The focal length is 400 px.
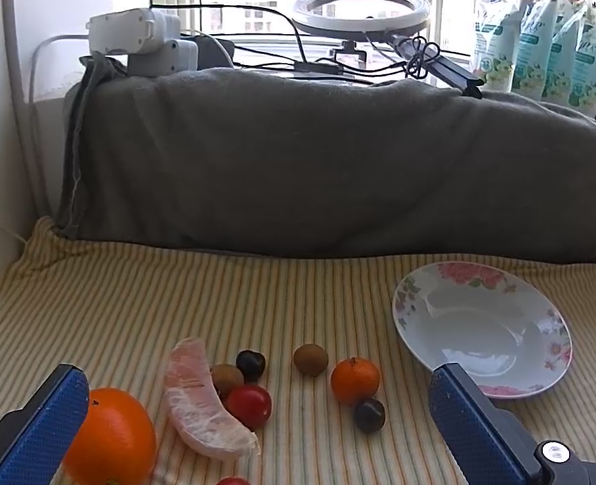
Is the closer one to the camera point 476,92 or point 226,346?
point 226,346

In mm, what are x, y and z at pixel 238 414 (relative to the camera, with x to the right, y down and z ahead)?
(-39, 117, 257)

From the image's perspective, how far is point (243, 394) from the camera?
0.867ft

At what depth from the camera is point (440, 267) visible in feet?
1.303

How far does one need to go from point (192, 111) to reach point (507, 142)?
326mm

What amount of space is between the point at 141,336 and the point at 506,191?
0.409m

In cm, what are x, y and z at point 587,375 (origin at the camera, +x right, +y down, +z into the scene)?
(28.3, 12.4, 30.1)

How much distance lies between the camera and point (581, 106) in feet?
1.749

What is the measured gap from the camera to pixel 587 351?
32.9 centimetres

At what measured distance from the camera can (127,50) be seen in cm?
36.4

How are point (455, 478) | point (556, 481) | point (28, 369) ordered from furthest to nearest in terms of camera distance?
point (28, 369) → point (455, 478) → point (556, 481)

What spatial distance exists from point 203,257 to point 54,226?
0.176m

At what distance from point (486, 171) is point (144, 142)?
36.1 cm

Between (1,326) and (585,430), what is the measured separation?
53.9 centimetres

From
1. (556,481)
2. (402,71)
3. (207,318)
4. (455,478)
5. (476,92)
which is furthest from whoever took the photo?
(402,71)

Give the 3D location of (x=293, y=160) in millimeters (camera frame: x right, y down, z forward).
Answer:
(-4, -78, 379)

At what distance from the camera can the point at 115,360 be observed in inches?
11.90

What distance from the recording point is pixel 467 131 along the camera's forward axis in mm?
376

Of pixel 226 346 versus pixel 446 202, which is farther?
pixel 446 202

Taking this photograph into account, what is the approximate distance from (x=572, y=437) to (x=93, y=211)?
1.682ft

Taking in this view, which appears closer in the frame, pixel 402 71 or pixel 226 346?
pixel 226 346

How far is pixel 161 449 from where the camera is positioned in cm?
23.8

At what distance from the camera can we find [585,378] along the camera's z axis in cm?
29.8
